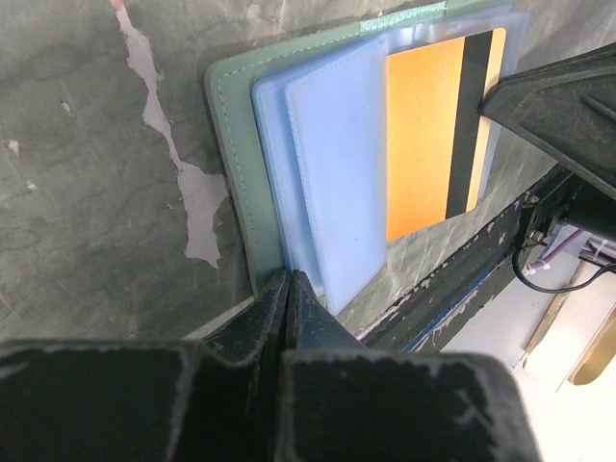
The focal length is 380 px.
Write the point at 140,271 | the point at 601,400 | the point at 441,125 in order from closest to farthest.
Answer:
1. the point at 140,271
2. the point at 441,125
3. the point at 601,400

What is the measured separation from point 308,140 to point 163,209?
47 millimetres

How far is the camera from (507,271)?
1.213 ft

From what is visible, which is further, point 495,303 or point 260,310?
point 495,303

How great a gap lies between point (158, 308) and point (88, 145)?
2.21 inches

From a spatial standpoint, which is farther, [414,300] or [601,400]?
[601,400]

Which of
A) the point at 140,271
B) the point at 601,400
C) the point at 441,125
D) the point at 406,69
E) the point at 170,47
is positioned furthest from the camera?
the point at 601,400

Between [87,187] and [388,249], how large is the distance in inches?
5.88

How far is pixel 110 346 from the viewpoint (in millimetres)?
34

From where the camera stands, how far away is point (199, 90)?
10.0 cm

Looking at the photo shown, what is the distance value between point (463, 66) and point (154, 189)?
0.403 ft

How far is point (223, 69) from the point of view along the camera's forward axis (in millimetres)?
98

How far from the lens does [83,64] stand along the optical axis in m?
0.081

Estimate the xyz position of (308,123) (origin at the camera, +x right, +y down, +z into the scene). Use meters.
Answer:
(0.000, -0.033, 0.112)

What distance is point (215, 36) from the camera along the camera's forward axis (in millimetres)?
96

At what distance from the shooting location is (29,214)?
8.6 cm

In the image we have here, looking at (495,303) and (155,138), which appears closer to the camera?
(155,138)

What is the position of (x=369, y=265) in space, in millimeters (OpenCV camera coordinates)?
(27, 14, 166)

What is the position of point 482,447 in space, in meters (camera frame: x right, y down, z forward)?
(0.013, 0.016, 0.027)

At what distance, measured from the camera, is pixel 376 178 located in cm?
14.8

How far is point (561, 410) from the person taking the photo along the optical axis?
807 mm

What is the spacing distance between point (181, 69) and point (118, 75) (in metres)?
0.015

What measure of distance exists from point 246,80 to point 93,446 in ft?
0.308
